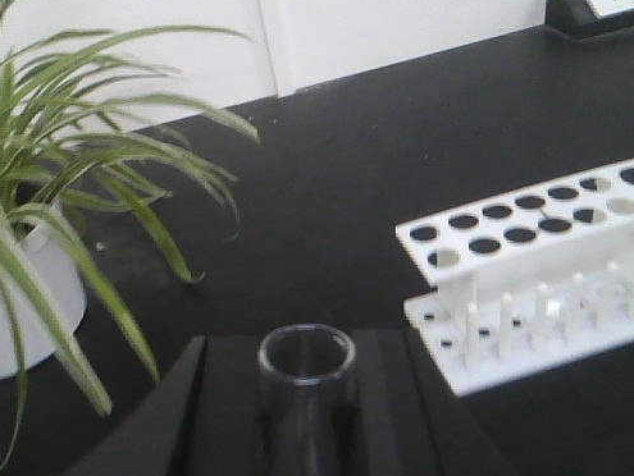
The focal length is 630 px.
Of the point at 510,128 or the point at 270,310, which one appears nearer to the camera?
the point at 270,310

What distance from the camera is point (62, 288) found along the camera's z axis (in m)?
0.557

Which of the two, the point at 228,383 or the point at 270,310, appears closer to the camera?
the point at 228,383

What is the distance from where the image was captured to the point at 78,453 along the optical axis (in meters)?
0.481

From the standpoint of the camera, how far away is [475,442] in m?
0.084

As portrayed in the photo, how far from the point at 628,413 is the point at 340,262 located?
0.894ft

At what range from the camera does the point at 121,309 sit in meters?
0.420

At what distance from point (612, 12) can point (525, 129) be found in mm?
313

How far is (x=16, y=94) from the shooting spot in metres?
0.479

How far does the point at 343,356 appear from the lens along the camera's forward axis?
0.346 feet

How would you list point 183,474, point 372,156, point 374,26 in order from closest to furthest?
point 183,474, point 372,156, point 374,26

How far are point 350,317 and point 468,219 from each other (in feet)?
0.444

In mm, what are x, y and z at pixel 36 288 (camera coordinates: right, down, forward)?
(-173, 31, 390)

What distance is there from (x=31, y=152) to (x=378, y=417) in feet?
1.476

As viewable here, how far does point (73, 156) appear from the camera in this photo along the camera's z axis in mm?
493

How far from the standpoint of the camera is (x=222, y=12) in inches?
33.49

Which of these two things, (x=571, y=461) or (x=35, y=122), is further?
(x=35, y=122)

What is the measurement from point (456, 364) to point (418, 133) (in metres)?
0.378

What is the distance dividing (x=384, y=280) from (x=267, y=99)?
44.3 centimetres

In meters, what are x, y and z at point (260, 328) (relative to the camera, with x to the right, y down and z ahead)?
(-0.050, 0.080, 0.558)

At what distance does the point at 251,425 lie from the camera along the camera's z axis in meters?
0.093

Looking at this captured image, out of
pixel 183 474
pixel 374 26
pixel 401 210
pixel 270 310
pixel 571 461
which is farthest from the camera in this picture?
pixel 374 26

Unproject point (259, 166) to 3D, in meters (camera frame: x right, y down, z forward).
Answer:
(-0.071, -0.088, 0.780)
